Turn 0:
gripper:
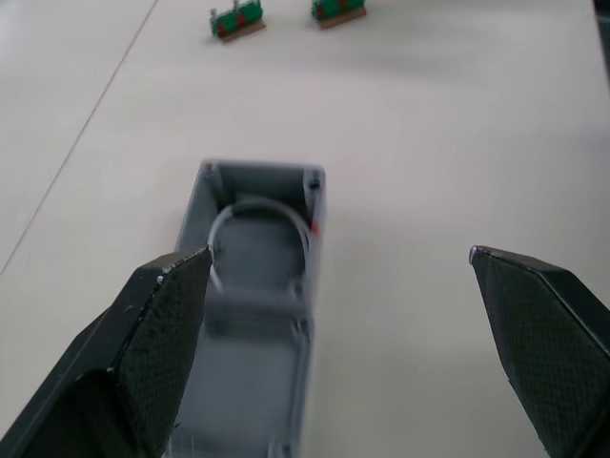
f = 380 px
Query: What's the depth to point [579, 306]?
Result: Looks like 6.5 centimetres.
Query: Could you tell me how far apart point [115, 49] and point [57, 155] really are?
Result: Straight line: 12.2 centimetres.
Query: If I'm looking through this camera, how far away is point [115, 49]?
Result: Point [115, 49] sits about 34.7 centimetres away.
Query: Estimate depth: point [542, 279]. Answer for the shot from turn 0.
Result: Looks like 7.3 centimetres.
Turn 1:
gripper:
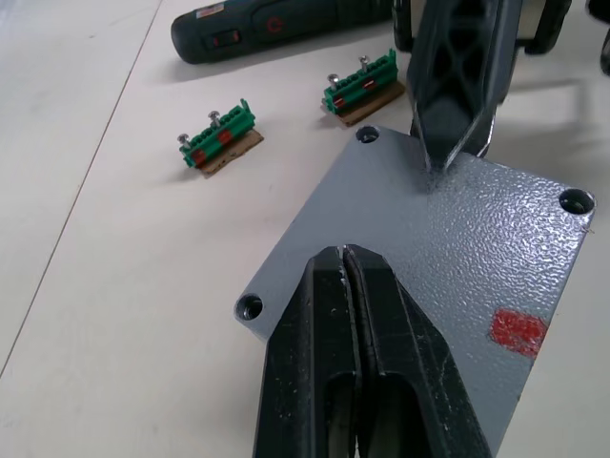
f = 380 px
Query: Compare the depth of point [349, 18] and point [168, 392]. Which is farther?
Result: Looks like point [349, 18].
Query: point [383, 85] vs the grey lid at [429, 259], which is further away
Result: Point [383, 85] is further.
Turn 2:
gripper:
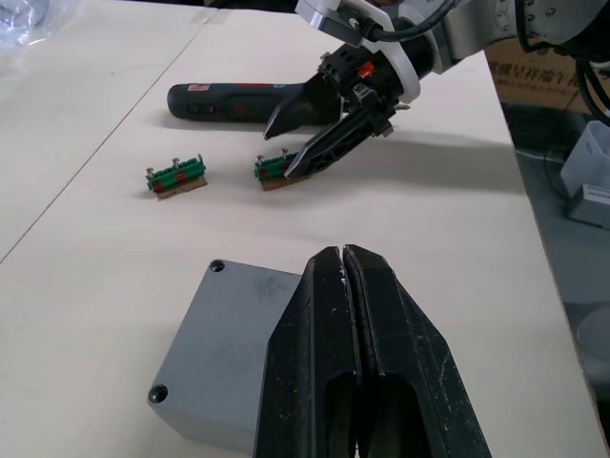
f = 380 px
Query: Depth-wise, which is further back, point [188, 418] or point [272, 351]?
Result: Point [188, 418] sits farther back.
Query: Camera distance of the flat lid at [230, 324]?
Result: Depth: 17.9 centimetres.
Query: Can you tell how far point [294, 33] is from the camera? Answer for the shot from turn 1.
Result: Depth: 26.0 centimetres.
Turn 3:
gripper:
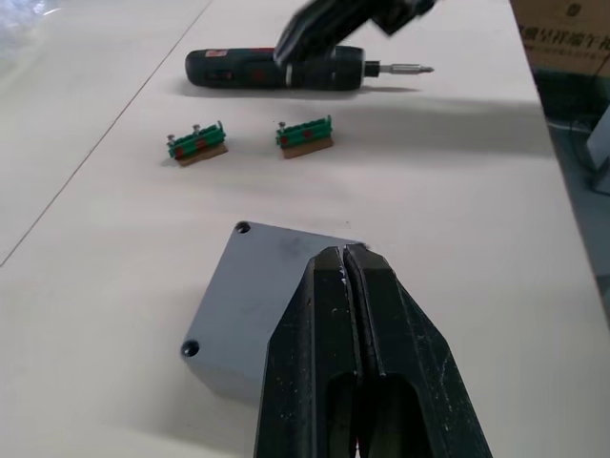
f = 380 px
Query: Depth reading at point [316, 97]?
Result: I'd say 36.2 centimetres.
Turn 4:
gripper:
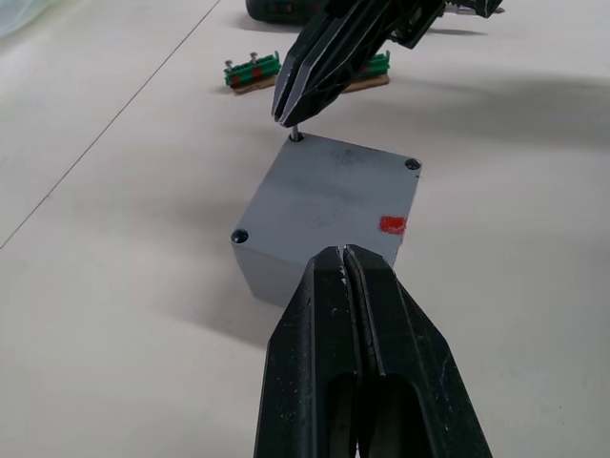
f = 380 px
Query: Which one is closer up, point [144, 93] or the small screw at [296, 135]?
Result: That would be the small screw at [296, 135].
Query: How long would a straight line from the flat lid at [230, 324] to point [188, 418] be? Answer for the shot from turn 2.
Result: Around 4.3 centimetres.
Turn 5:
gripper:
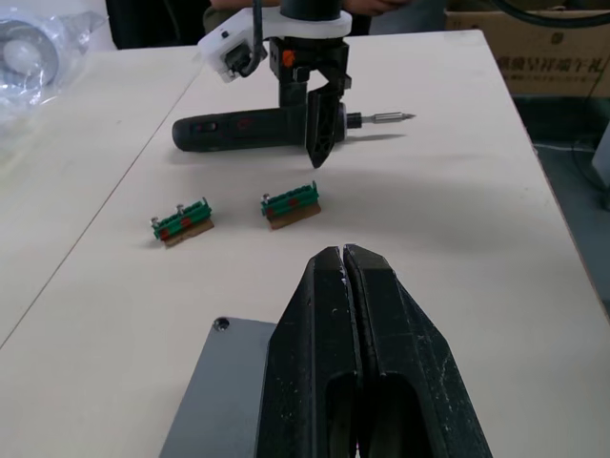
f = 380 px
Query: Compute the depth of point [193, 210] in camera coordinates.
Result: I'd say 31.4 centimetres.
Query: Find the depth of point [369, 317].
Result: 6.5 centimetres, roughly.
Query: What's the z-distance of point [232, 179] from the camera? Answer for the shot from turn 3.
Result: The depth is 30.3 centimetres.
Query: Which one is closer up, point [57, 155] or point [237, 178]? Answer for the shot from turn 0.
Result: Point [237, 178] is nearer the lens.
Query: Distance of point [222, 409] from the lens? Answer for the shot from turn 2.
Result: About 15.6 centimetres from the camera.
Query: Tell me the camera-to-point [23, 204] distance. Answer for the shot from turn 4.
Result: Roughly 26.9 centimetres from the viewpoint.
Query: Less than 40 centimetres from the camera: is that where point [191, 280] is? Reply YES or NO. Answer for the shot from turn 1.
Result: YES
